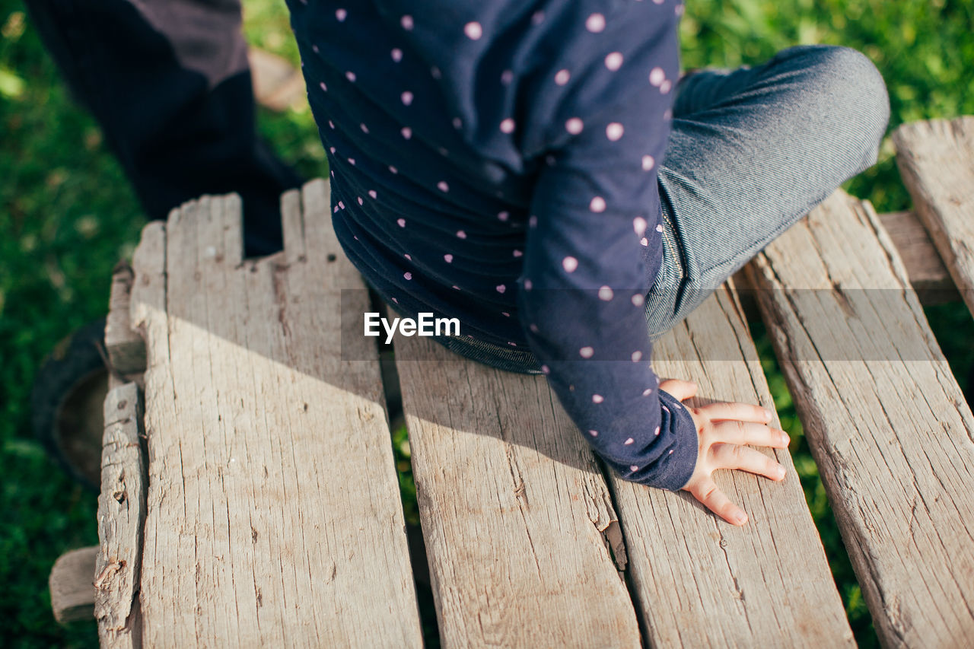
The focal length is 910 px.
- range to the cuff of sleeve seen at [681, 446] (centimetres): 67.8
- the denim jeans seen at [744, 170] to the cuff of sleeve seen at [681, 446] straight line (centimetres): 22.5
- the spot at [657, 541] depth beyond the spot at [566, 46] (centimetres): 17.9
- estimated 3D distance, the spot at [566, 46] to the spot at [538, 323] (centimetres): 17.2
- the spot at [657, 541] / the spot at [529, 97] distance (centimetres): 35.3
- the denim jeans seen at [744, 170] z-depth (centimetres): 71.7
